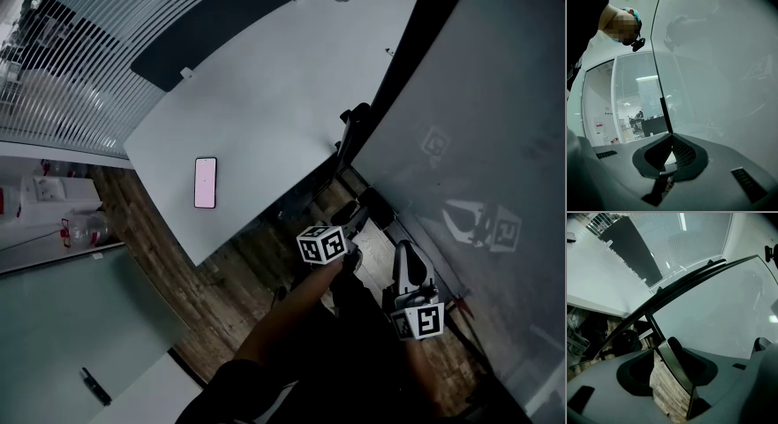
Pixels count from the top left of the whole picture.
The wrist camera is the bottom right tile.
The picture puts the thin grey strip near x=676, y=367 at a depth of 8.4 cm.
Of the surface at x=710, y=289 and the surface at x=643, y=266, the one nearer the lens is the surface at x=710, y=289.
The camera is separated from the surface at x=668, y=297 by 14.8 cm.
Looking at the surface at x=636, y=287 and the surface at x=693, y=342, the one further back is the surface at x=636, y=287.
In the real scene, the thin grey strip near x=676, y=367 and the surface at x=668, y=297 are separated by 14.7 cm, point to point.
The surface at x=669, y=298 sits 14.8 cm from the camera.
